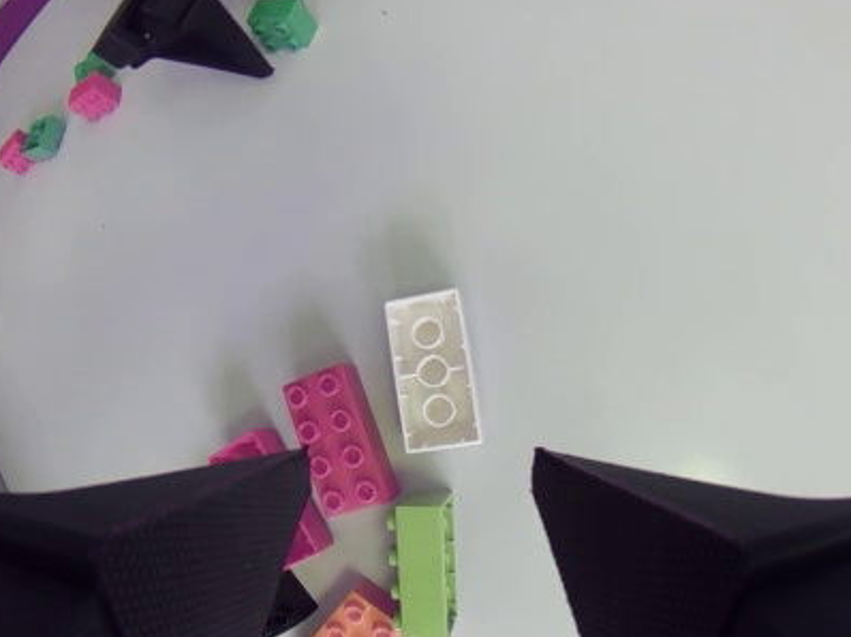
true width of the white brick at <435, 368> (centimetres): 3.1
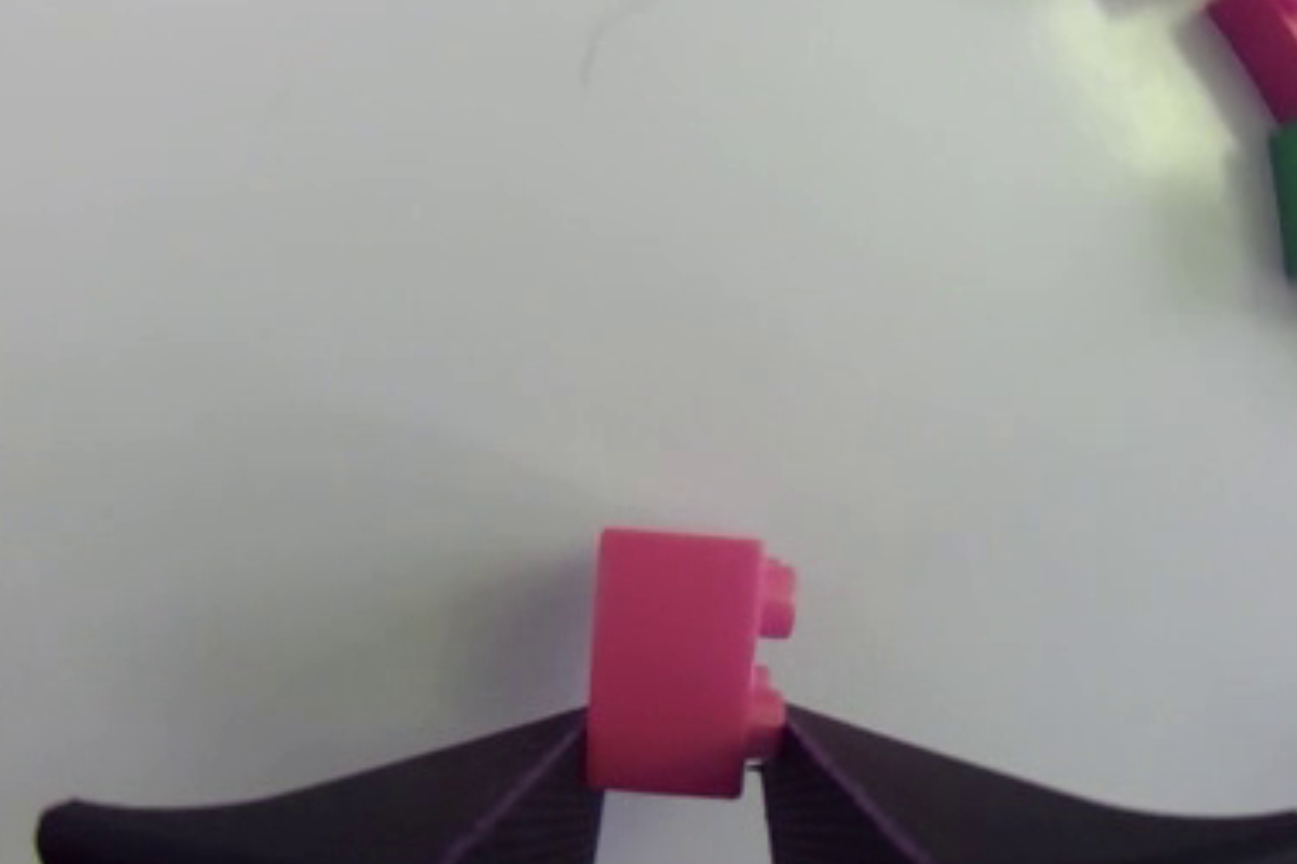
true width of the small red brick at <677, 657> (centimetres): 2.2
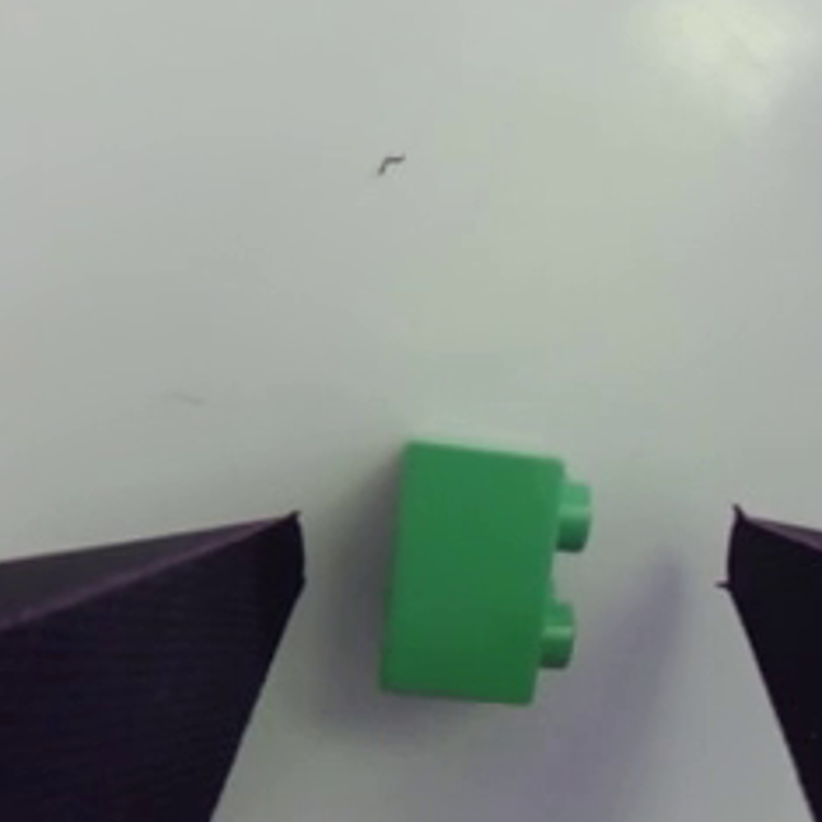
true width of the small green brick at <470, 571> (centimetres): 2.0
